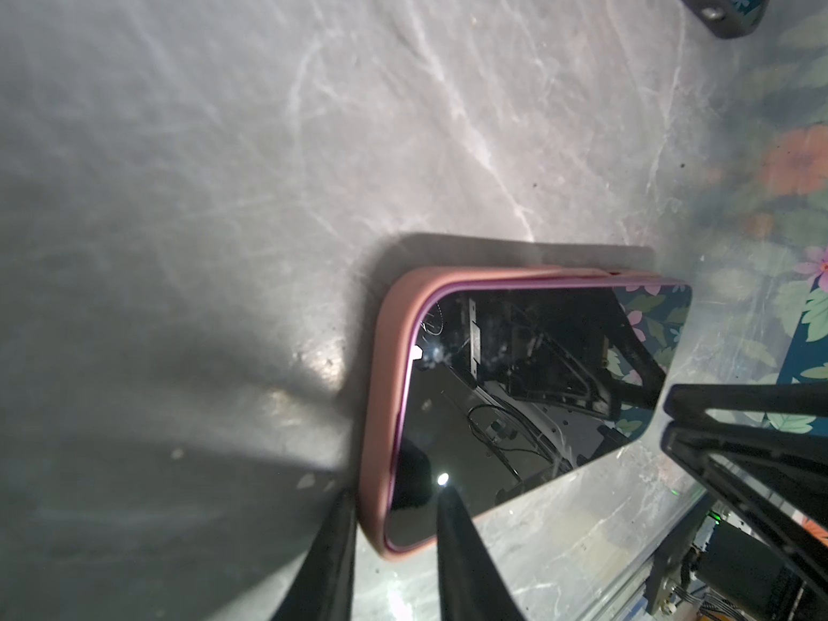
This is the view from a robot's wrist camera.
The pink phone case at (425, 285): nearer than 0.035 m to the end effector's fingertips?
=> No
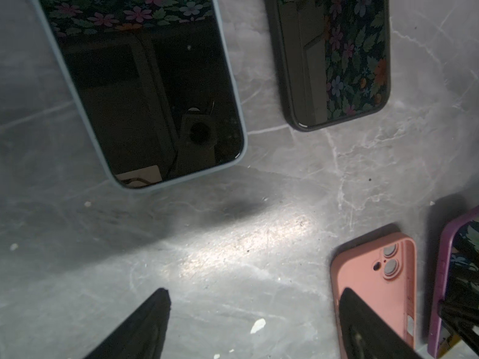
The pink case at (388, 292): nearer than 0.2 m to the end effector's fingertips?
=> Yes
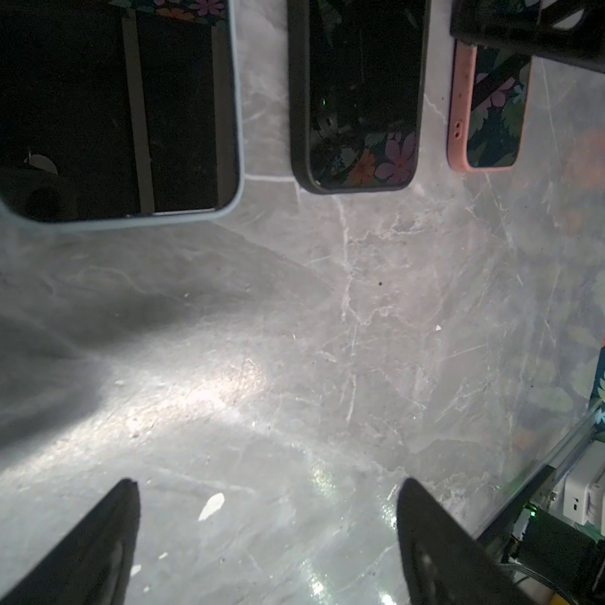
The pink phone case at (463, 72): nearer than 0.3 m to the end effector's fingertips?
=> Yes
